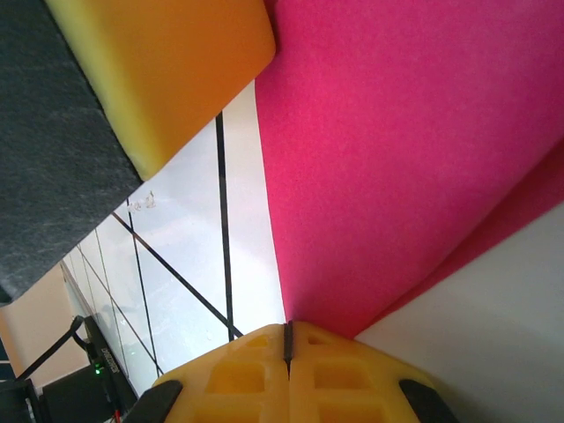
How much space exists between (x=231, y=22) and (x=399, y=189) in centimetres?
4.2

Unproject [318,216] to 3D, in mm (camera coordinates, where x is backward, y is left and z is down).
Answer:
(-78, -8, 0)

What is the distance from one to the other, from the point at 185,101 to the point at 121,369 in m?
0.402

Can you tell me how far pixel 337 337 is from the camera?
0.263ft

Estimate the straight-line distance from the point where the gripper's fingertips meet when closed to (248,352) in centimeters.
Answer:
2.1

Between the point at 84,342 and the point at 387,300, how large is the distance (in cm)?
47.2

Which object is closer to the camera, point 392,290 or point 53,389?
point 392,290

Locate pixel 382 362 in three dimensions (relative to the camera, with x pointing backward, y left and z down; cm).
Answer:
(-6.9, -2.0, 2.9)

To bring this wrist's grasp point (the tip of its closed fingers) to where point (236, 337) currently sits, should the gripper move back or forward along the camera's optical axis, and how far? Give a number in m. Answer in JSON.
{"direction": "forward", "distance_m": 0.034}

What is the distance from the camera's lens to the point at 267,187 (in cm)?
8.9

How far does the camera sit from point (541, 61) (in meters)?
0.041

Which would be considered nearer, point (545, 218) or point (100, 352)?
point (545, 218)

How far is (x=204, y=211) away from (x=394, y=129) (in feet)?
0.258

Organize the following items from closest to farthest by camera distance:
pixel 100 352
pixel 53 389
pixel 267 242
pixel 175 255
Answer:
pixel 267 242, pixel 175 255, pixel 53 389, pixel 100 352

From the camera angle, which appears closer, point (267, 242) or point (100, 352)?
point (267, 242)

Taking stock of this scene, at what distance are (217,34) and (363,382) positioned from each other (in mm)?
71

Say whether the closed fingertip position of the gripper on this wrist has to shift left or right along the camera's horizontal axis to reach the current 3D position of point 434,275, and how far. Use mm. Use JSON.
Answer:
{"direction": "right", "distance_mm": 24}

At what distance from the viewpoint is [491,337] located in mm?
54

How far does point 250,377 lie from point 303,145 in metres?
0.050

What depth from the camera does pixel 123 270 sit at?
0.240 meters

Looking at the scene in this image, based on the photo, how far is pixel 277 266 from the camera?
0.313ft

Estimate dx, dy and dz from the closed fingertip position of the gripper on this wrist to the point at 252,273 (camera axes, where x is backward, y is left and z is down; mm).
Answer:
(-13, 11, -17)

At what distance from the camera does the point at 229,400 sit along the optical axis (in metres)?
0.058

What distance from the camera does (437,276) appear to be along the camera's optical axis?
6.0cm

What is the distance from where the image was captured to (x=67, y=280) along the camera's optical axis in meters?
0.584

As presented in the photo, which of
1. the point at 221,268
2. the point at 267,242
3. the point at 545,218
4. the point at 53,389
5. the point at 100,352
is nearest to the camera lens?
the point at 545,218

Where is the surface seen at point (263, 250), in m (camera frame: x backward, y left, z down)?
(-0.098, 0.005, 0.010)
